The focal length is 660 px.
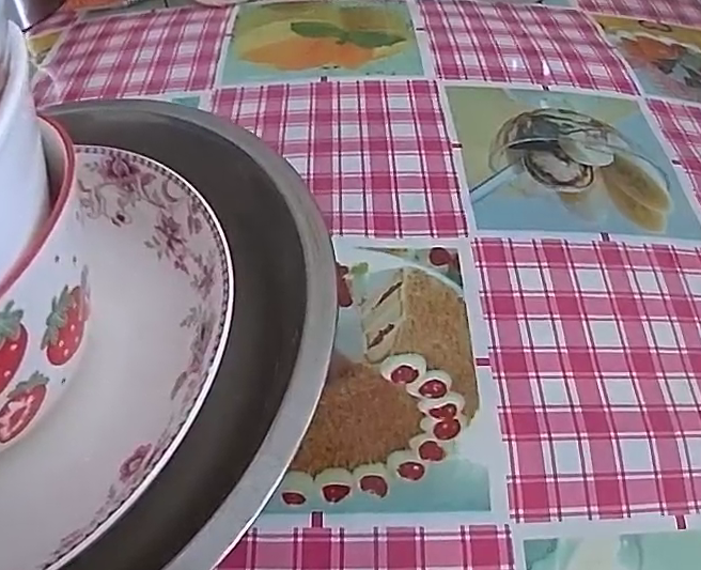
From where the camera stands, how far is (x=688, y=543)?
0.611 feet

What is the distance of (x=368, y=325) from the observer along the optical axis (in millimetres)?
246

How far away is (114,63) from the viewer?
386 mm

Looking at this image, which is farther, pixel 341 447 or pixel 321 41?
pixel 321 41

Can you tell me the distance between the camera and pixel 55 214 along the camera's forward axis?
0.15m

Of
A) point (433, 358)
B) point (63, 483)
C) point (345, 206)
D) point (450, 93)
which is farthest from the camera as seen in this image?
point (450, 93)

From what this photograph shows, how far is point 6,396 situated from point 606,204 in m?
0.26

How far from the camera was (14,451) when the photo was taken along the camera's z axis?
6.91 inches

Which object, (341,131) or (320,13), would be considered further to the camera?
(320,13)

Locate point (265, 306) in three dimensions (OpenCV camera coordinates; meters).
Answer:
(-0.023, 0.006, 0.178)

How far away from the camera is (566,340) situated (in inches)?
9.54

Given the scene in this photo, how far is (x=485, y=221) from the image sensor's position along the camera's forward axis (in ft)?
0.93

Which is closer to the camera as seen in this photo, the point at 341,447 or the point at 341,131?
the point at 341,447

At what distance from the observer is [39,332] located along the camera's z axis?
0.15 metres

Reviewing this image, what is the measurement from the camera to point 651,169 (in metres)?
0.31

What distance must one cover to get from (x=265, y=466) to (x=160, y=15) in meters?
0.39

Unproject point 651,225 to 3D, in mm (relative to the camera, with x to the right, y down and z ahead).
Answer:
(139, -33, 284)

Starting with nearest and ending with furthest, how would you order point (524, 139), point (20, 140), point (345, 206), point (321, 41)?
point (20, 140) < point (345, 206) < point (524, 139) < point (321, 41)

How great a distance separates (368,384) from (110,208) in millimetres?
114

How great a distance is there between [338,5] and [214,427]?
1.165ft

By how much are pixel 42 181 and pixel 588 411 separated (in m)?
0.19

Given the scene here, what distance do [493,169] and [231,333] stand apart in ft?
0.59

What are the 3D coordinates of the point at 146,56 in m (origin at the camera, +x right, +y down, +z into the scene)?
(-0.124, -0.151, 0.389)
